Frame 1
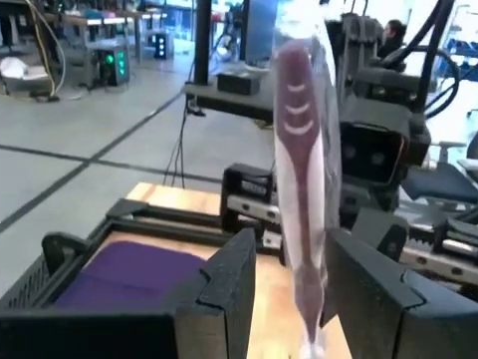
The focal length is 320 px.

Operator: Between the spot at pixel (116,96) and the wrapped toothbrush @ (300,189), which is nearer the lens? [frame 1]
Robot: wrapped toothbrush @ (300,189)
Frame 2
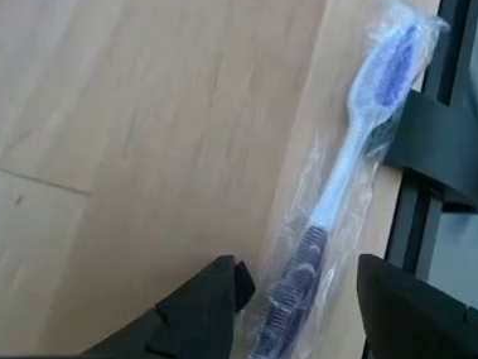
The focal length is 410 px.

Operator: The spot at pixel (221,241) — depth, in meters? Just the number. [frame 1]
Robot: 0.59
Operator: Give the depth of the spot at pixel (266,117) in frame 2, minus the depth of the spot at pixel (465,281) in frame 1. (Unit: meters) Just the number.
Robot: -0.07
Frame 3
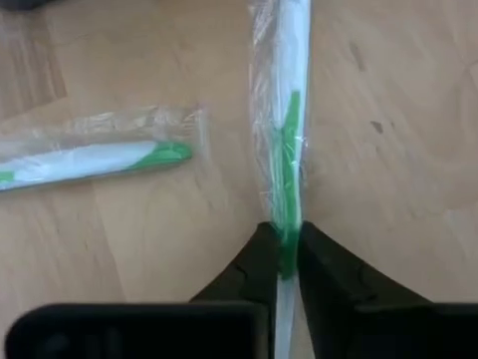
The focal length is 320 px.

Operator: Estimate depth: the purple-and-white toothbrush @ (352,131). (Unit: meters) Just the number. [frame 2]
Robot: 0.12
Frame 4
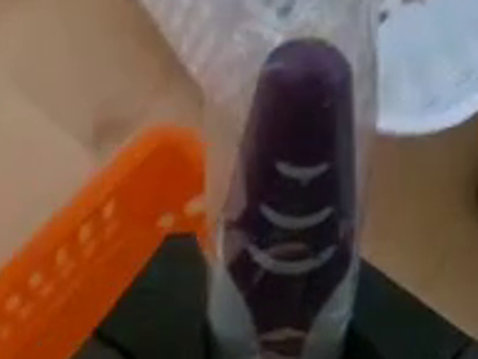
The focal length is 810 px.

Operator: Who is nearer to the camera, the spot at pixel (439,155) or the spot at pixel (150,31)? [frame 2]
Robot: spot at pixel (150,31)
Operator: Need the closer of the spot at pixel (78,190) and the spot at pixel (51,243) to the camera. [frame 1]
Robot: spot at pixel (51,243)
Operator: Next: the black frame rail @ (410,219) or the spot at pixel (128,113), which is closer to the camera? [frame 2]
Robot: spot at pixel (128,113)
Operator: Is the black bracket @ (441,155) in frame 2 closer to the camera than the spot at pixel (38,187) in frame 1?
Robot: Yep.
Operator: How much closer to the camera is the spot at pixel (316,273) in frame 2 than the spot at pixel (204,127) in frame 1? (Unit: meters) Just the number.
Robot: 3.40
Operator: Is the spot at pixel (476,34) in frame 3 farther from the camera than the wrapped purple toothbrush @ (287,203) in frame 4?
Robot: Yep.
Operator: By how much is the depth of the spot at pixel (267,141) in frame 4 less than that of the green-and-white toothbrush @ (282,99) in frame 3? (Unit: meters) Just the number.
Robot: 0.04
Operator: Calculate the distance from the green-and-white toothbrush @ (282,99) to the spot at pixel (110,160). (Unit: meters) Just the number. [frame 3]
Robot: 0.06
